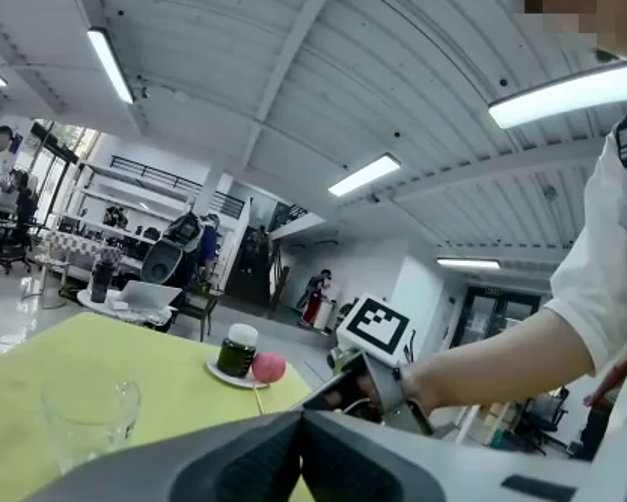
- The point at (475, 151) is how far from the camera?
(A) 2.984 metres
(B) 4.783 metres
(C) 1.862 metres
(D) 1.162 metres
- (C)
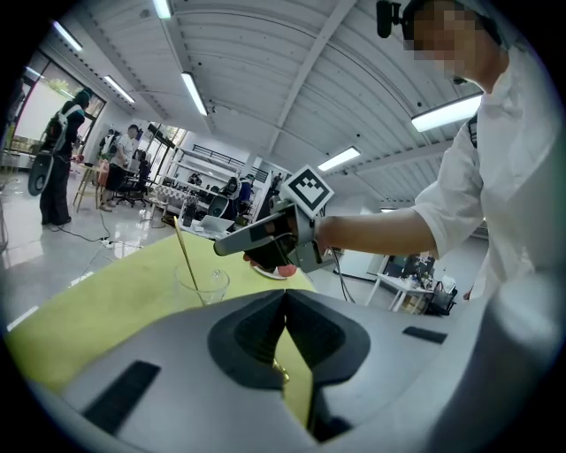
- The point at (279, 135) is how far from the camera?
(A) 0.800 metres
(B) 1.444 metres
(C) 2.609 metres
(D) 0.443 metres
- (C)
